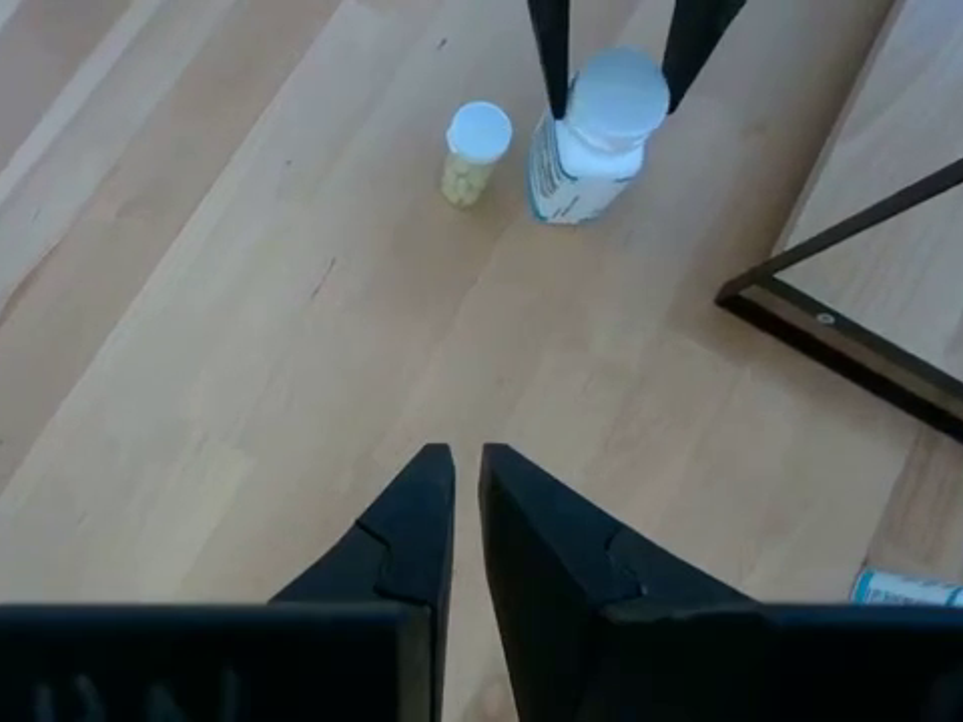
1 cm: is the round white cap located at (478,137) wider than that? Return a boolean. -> true
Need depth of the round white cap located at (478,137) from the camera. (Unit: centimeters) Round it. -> approx. 28 cm
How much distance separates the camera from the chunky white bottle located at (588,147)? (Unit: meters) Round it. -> approx. 0.27 m
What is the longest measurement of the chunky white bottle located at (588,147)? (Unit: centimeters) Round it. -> approx. 9 cm
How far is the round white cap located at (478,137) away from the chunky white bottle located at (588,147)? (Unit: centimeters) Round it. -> approx. 5 cm
